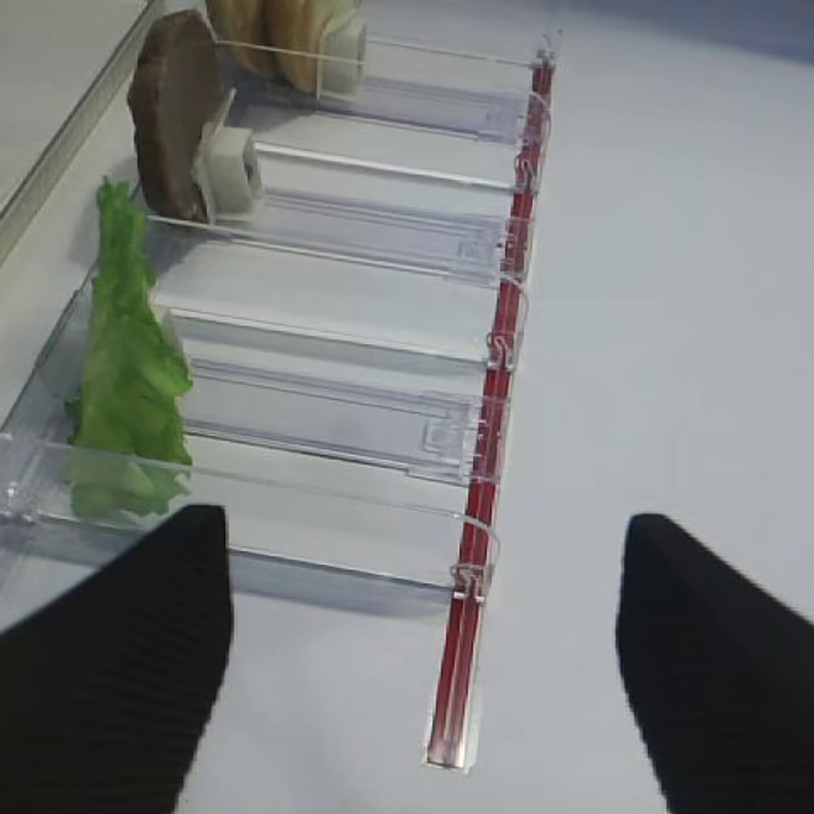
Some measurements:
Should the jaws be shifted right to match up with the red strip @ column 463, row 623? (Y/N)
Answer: Y
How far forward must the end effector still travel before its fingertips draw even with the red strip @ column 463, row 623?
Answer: about 13.2cm
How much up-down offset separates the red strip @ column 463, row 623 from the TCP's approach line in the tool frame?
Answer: 11.6cm down
